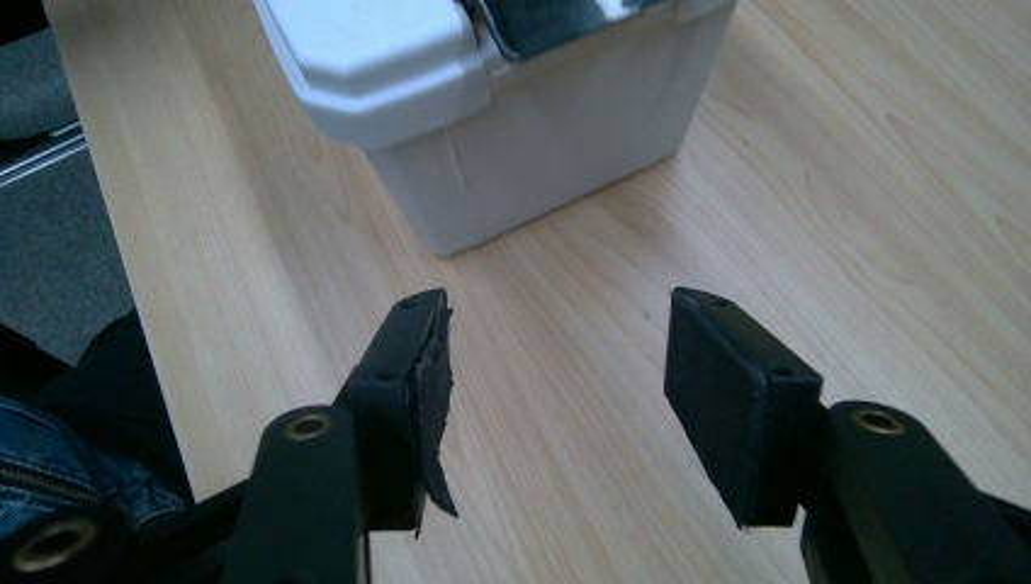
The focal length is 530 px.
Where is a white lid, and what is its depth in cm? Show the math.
Location: (378, 57)
Endpoints: (288, 74), (485, 74)
Span in pixels = 485 - 288 = 197 px
Real span ≈ 6.1 cm
Depth = focal length × real span / span in pixels = 530 × 6.1 / 197 = 16.4 cm
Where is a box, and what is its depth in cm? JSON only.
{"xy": [506, 103], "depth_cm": 18.9}
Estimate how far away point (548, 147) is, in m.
0.23
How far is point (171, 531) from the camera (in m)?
0.06
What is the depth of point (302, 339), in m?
0.27
